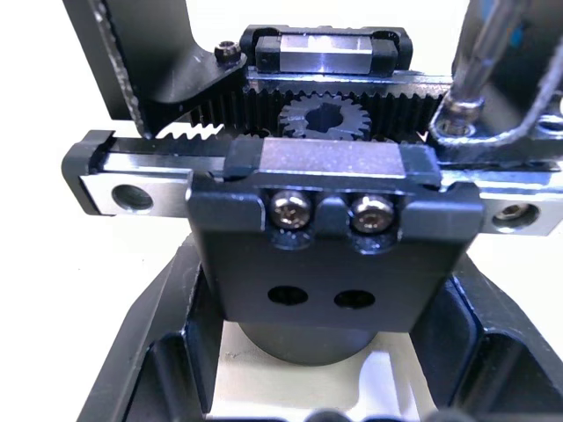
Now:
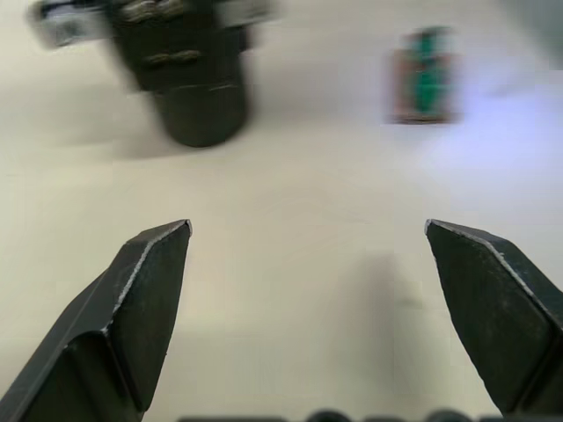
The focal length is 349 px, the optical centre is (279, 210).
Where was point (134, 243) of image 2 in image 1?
on the gripper
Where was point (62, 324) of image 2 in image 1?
on the gripper
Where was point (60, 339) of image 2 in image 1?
on the gripper
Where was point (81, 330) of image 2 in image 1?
on the gripper
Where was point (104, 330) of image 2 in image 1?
on the gripper
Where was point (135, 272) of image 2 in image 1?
on the gripper
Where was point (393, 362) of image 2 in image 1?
out of view
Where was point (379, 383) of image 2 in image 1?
out of view
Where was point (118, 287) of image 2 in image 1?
on the gripper
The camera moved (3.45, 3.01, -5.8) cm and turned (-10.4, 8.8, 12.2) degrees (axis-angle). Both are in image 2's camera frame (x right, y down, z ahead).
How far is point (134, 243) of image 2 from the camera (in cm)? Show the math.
Match in image 1: it moves with the camera, so can't triangulate
Depth by eye ≈ 7.5 cm
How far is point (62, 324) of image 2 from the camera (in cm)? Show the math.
Match in image 1: it moves with the camera, so can't triangulate
Depth by eye ≈ 5.9 cm
